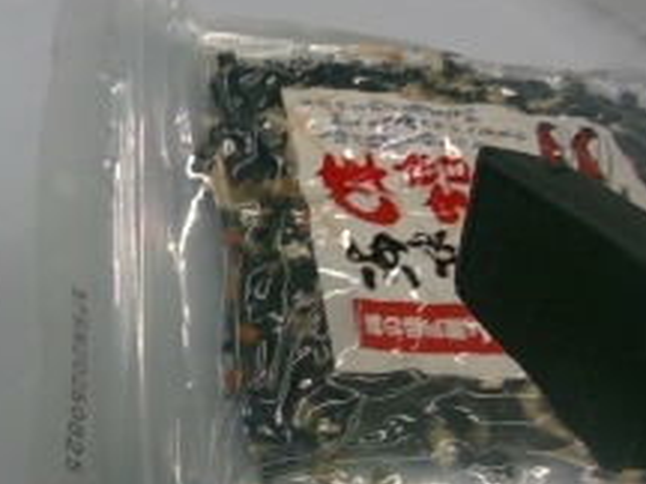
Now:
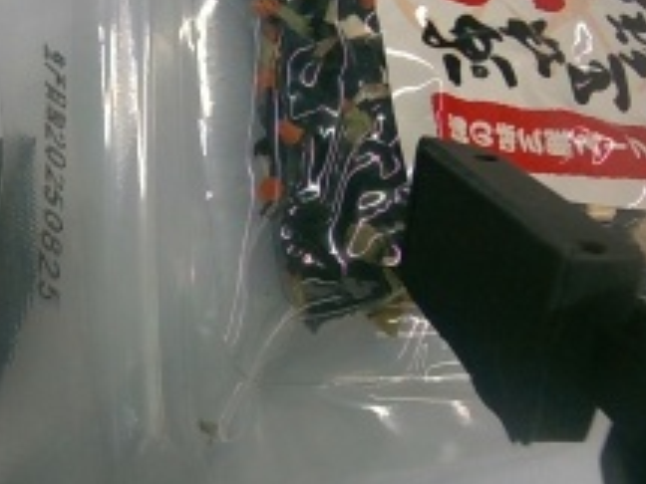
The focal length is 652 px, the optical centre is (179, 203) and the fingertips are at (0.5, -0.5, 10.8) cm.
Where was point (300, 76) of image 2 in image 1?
[255, 290]
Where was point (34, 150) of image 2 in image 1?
[64, 363]
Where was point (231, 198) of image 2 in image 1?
[205, 386]
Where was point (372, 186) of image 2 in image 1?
[309, 373]
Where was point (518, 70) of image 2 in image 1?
[421, 274]
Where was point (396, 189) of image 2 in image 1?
[327, 374]
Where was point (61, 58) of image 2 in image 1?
[84, 293]
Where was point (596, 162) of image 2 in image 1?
[485, 342]
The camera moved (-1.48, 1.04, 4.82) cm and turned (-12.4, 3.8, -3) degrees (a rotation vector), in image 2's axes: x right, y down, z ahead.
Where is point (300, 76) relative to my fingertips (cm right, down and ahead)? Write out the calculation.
Same point in image 1: (255, 290)
Lens distortion: small
Without the rotation = (255, 290) rotated by (12.4, -3.8, 3) degrees = (210, 151)
Disparity in x = 210 - 300 = -90 px
Pixels from centre = 210 - 179 = 31 px
Depth = (focal length * move right - pixels from centre * move ahead) / disparity = (652 * (-1.48) - 31 * 4.82) / (-90) = (-964.96 - 149.42) / (-90) = -1114.38 / (-90) = 12.4 cm
Right of the camera = (x - centre x) * depth / focal length = (300 - 179) * 12.4 / 652 = 2.3 cm
Down from the camera = (y - centre y) * depth / focal length = (76 - 203) * 12.4 / 652 = -2.4 cm
Offset = (right, down, depth) - fingertips = (2.3, -2.4, 12.4) - (0.5, -0.5, 10.8) = (1.8, -1.9, 1.6) cm
Would the fingertips close on that exact spot? no
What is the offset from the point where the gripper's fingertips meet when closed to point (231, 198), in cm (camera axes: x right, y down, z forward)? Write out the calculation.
Same point in image 1: (205, 386)
Lens distortion: small
Without the rotation = (205, 386) rotated by (12.4, -3.8, 3) degrees = (156, 240)
Disparity in x = 156 - 231 = -75 px
Pixels from centre = 156 - 179 = -23 px
Depth = (focal length * move right - pixels from centre * move ahead) / disparity = (652 * (-1.48) - (-23) * 4.82) / (-75) = (-964.96 - (-110.86)) / (-75) = -854.1 / (-75) = 11.4 cm
Right of the camera = (x - centre x) * depth / focal length = (231 - 179) * 11.4 / 652 = 0.9 cm
Down from the camera = (y - centre y) * depth / focal length = (198 - 203) * 11.4 / 652 = -0.1 cm
Offset = (right, down, depth) - fingertips = (0.9, -0.1, 11.4) - (0.5, -0.5, 10.8) = (0.4, 0.4, 0.6) cm
Would the fingertips close on that exact spot? yes
